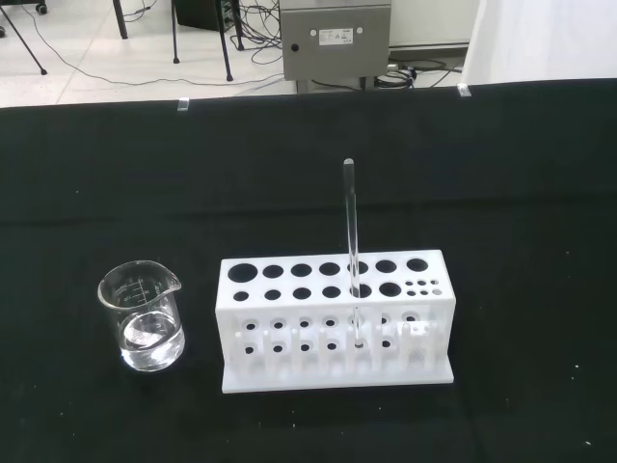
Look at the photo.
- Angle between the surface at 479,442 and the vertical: 90 deg
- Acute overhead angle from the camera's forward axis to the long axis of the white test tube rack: 90 deg
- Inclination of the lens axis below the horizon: 40 deg
